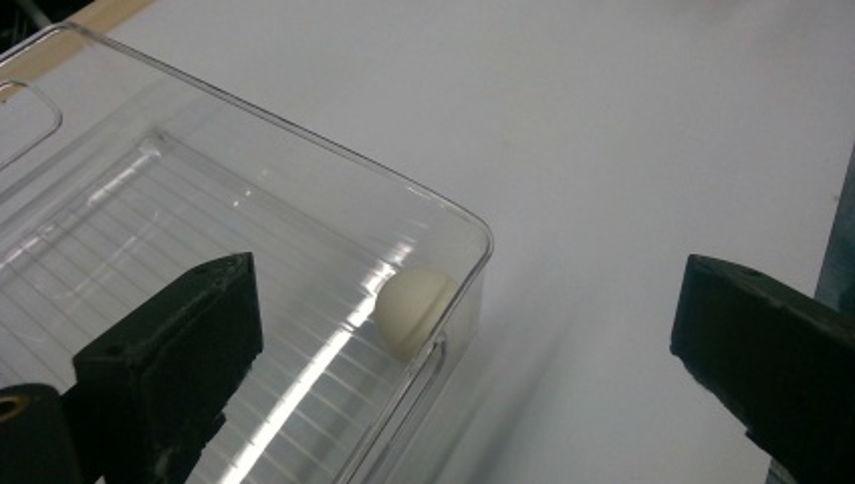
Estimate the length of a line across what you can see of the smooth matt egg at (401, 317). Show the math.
Real size ≈ 3.9 cm
Opposite edges: (386, 344), (431, 268)
Size in the image = √((431 - 386)² + (344 - 268)²) = 88 px
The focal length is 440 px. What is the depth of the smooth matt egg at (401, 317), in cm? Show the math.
Distance = focal length · real size / size in the image = 440 · 3.9 / 88 = 19.5 cm
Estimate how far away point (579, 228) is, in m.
0.238
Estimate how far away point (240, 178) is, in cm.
27.2
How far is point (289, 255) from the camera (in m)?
0.241
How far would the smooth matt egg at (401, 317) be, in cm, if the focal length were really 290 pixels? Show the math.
Distance = focal length · real size / size in the image = 290 · 3.9 / 88 = 12.9 cm
